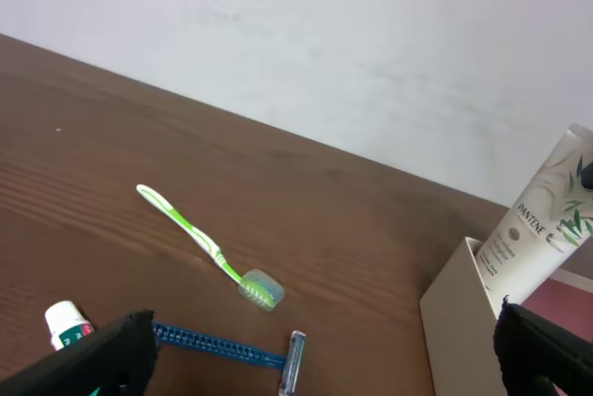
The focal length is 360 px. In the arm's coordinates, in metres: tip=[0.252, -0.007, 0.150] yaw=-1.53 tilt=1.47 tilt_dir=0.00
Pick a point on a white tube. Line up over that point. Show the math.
White tube: pixel (559, 212)
Where the gripper would land: below the picture
Error right in the picture ≈ 0.172 m
Error up in the picture ≈ 0.134 m
Picture right, in the arm's axes = (cos(yaw), sin(yaw)) = (cos(-1.53), sin(-1.53)) = (0.041, -0.999)
Picture up, in the arm's axes = (-sin(yaw), cos(yaw)) = (0.999, 0.041)
Move = error right × picture right + error up × picture up = 0.172 × (0.041, -0.999) + 0.134 × (0.999, 0.041) = (0.141, -0.166) m
New position = tip + move = (0.252, -0.007) + (0.141, -0.166) = (0.393, -0.173) m
Distance to move = √(0.141² + (-0.166)²) = 0.218 m
Lined up before moving (within 0.02 m)? 0.218 ≥ 0.02, so no
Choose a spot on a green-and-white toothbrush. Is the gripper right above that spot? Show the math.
Green-and-white toothbrush: pixel (258, 287)
Where the gripper would land: below the picture
Error right in the picture ≈ 0.002 m
Error up in the picture ≈ 0.147 m
Picture right, in the arm's axes = (cos(yaw), sin(yaw)) = (cos(-1.53), sin(-1.53)) = (0.041, -0.999)
Picture up, in the arm's axes = (-sin(yaw), cos(yaw)) = (0.999, 0.041)
Move = error right × picture right + error up × picture up = 0.002 × (0.041, -0.999) + 0.147 × (0.999, 0.041) = (0.147, 0.004) m
New position = tip + move = (0.252, -0.007) + (0.147, 0.004) = (0.399, -0.003) m
Distance to move = √(0.147² + 0.004²) = 0.147 m
Lined up (within 0.02 m)? 0.147 ≥ 0.02, so no
